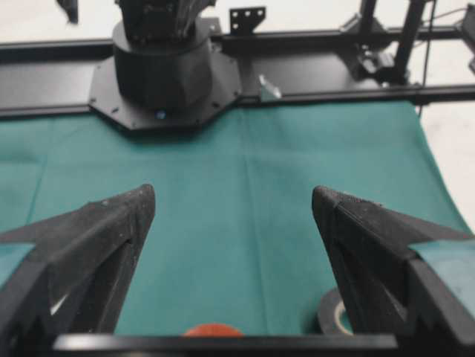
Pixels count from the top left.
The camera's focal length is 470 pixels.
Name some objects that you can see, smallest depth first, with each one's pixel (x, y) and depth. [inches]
red round object: [206, 329], 15.7 in
black tape roll: [331, 308], 16.3 in

